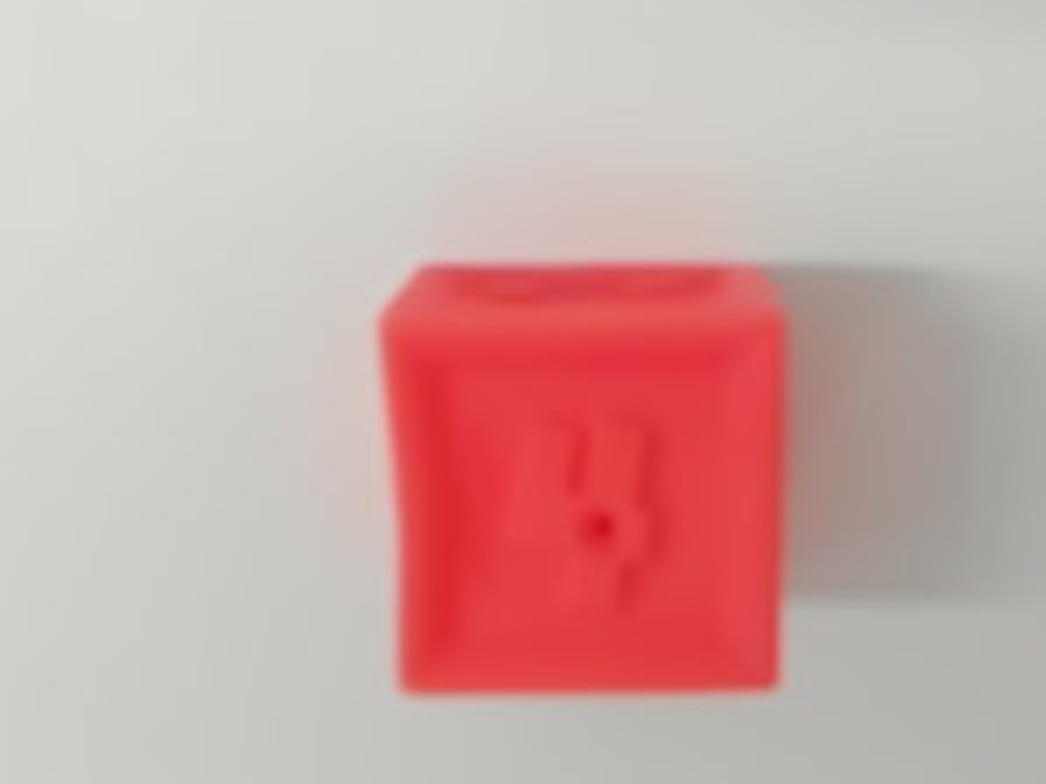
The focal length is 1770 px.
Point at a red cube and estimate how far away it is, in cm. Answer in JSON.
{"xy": [582, 411], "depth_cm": 23.7}
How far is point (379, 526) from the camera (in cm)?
28.9
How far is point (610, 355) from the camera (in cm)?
23.6
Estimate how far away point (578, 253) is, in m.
0.276
